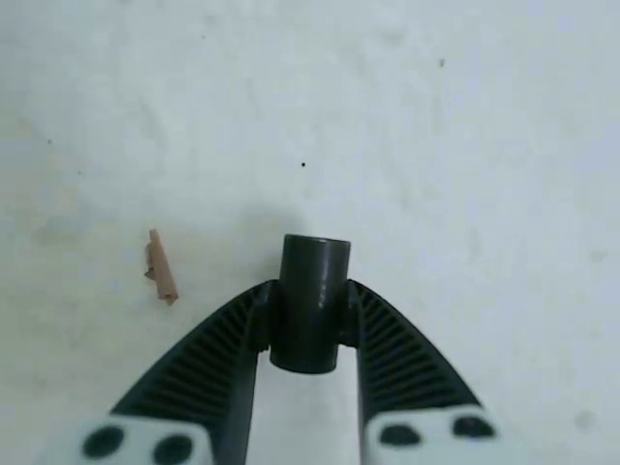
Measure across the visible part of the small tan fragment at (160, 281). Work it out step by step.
Real span ~ 1.9 cm
Edges: (148, 244), (168, 304)
Span in pixels = sqrt((168 - 148)**2 + (304 - 244)**2) = 63 px
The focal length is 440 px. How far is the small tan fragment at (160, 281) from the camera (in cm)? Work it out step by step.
Depth = focal length * real span / span in pixels = 440 * 1.9 / 63 = 13.3 cm
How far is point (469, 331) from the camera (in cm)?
14.1
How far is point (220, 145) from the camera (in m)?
0.128
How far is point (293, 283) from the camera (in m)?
0.116
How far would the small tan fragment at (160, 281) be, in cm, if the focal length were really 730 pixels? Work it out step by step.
Depth = focal length * real span / span in pixels = 730 * 1.9 / 63 = 22.0 cm
